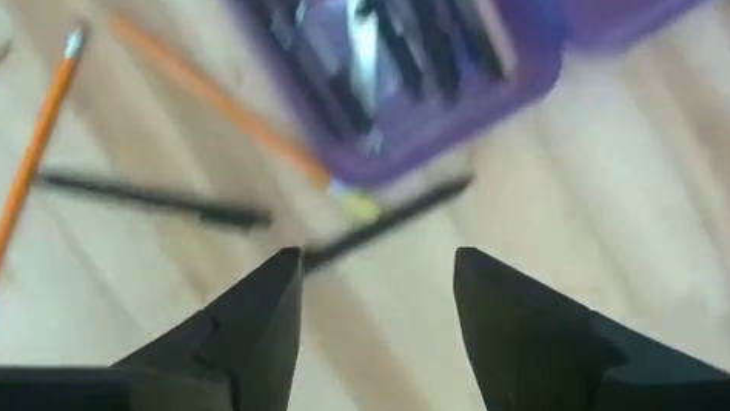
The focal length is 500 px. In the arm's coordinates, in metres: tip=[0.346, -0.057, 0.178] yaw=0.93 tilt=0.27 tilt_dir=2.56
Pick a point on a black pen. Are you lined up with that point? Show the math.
Black pen: at (387, 222)
Going straight down, the gripper lands at: (357, 184)
Error right in the picture ≈ 0.018 m
Error up in the picture ≈ -0.022 m
Picture right, in the arm's axes = (cos(yaw), sin(yaw)) = (cos(0.93), sin(0.93)) = (0.598, 0.802)
Picture up, in the arm's axes = (-sin(yaw), cos(yaw)) = (-0.802, 0.598)
Move = error right × picture right + error up × picture up = 0.018 × (0.598, 0.802) + (-0.022) × (-0.802, 0.598) = (0.028, 0.001) m
Target = tip + move = (0.346, -0.057) + (0.028, 0.001) = (0.374, -0.056) m
Length of the move = √(0.028² + 0.001²) = 0.028 m
Lined up (within 0.02 m)? 0.028 ≥ 0.02, so no
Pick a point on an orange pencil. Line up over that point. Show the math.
Orange pencil: at (214, 102)
Going straight down, the gripper lands at: (357, 184)
Error right in the picture ≈ -0.084 m
Error up in the picture ≈ 0.047 m
Picture right, in the arm's axes = (cos(yaw), sin(yaw)) = (cos(0.93), sin(0.93)) = (0.598, 0.802)
Picture up, in the arm's axes = (-sin(yaw), cos(yaw)) = (-0.802, 0.598)
Move = error right × picture right + error up × picture up = -0.084 × (0.598, 0.802) + 0.047 × (-0.802, 0.598) = (-0.088, -0.039) m
Target = tip + move = (0.346, -0.057) + (-0.088, -0.039) = (0.258, -0.096) m
Length of the move = √((-0.088)² + (-0.039)²) = 0.096 m
Lined up already (within 0.02 m)? 0.096 ≥ 0.02, so no
